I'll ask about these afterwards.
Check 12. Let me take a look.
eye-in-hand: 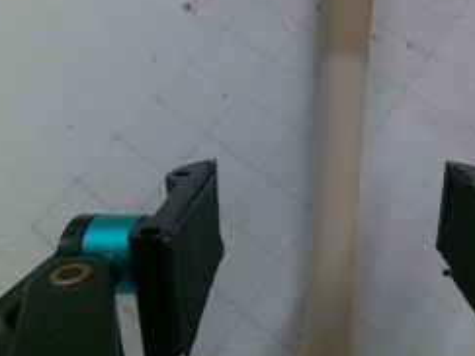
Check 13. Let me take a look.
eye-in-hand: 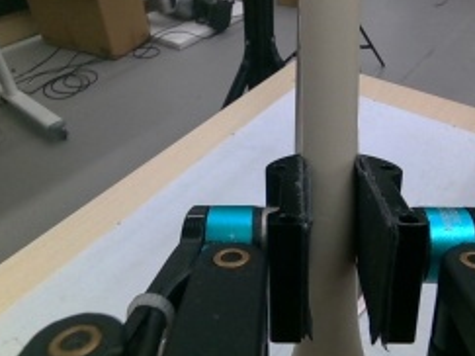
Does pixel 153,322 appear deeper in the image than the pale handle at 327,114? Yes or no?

No

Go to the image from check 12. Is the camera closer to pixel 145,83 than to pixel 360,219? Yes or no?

No

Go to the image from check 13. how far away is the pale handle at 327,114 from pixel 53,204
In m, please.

1.508

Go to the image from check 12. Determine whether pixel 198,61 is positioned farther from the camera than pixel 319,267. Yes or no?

Yes

